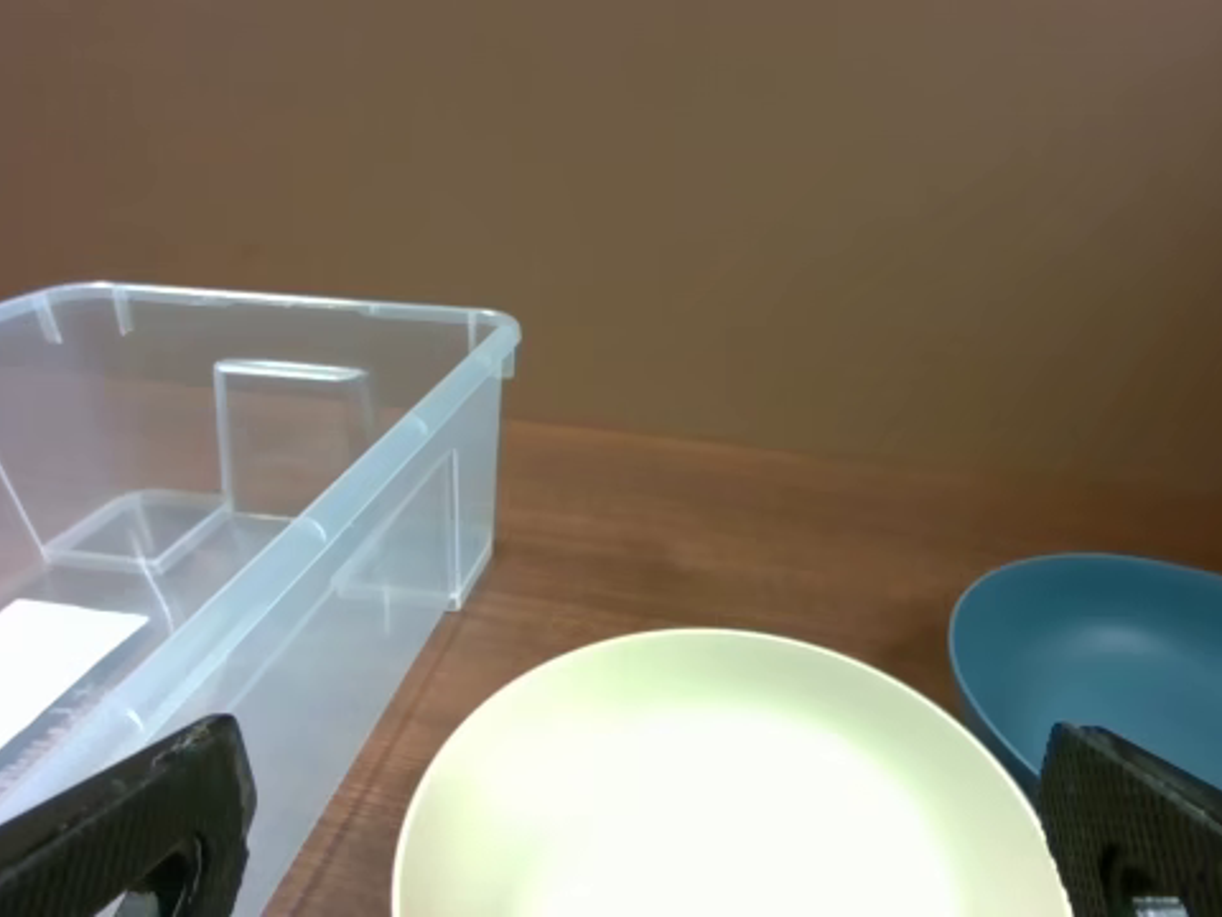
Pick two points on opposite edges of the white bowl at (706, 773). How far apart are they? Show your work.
Physical size ≈ 19.6 cm
Edge pixels: (426, 773), (1004, 773)
Apparent size = 1004 - 426 = 578 px
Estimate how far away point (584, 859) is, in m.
0.297
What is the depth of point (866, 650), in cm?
41.6
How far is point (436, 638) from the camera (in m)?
0.408
